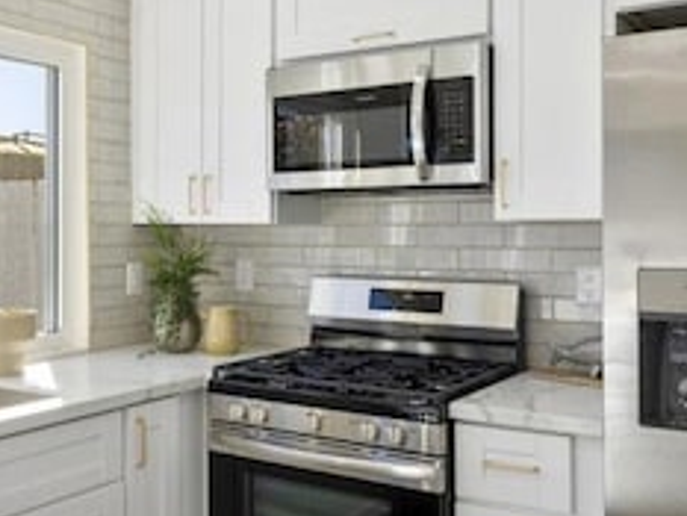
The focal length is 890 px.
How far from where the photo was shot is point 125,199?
3.30 metres

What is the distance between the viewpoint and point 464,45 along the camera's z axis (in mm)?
2628

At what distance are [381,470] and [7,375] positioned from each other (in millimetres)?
1182

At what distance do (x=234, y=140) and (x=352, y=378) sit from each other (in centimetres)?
98

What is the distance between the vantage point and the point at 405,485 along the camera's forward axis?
2.34 m

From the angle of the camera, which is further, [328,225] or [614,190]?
[328,225]

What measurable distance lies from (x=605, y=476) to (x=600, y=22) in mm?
1192

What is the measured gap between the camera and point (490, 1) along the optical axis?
260 cm

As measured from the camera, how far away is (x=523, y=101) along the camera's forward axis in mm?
2568

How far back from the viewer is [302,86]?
290 centimetres

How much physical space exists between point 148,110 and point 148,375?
1.08 m

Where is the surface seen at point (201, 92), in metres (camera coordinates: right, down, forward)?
(-0.51, -0.59, 3.14)

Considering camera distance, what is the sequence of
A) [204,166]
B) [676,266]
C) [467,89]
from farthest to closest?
[204,166], [467,89], [676,266]

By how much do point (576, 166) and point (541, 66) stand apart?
30 cm

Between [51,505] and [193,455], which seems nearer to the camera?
[51,505]

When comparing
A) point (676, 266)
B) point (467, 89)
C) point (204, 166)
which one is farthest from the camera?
point (204, 166)

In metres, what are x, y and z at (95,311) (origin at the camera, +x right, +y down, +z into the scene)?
(-0.91, 0.19, 3.18)

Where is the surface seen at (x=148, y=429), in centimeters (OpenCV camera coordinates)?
(-57, 50, 255)

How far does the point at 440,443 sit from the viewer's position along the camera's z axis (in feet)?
7.54

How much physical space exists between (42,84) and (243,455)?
4.95 ft

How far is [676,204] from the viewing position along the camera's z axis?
194cm

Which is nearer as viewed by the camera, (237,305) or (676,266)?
(676,266)

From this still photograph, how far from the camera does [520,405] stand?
2.30m
